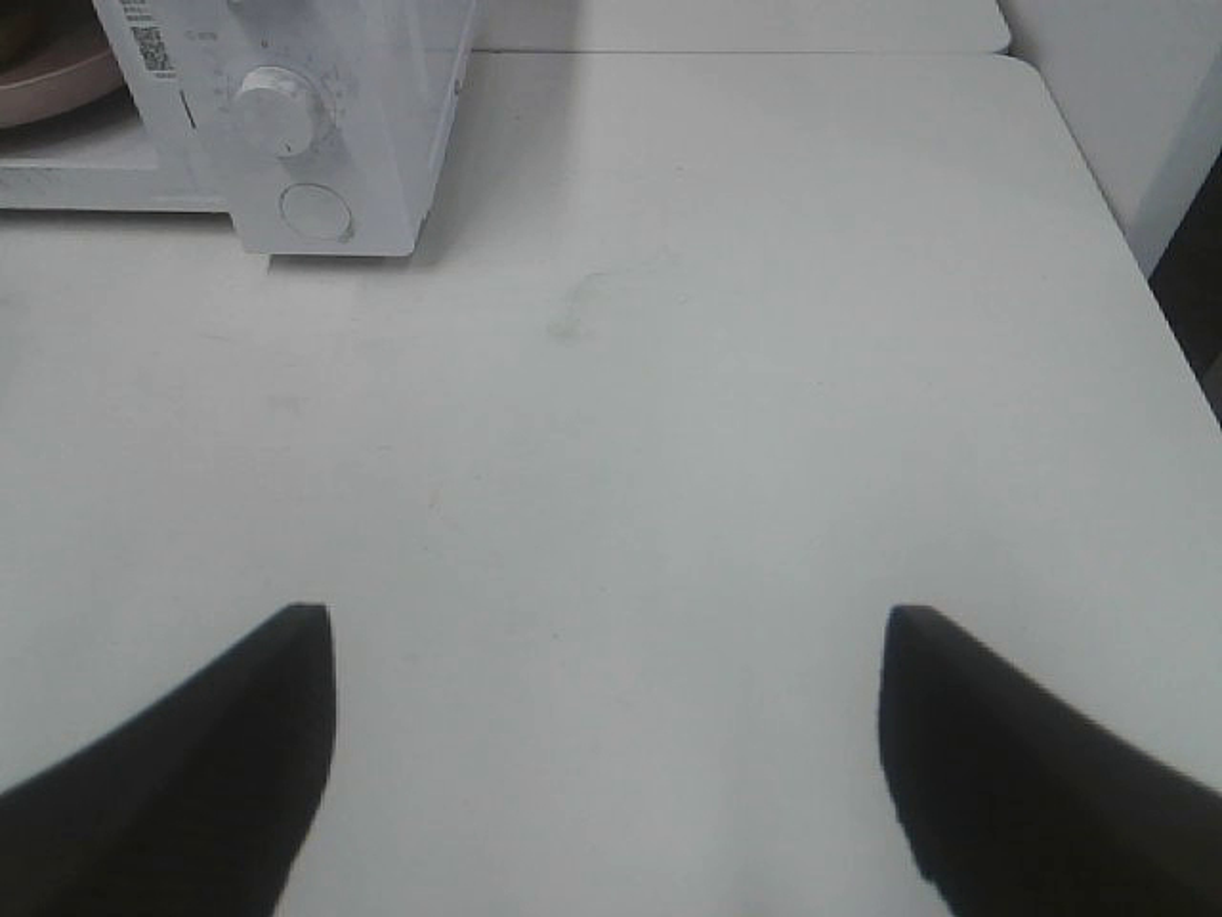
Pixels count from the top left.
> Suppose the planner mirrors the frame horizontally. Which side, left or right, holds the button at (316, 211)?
Right.
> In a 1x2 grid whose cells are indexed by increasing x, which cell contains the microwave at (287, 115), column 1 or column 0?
Column 0.
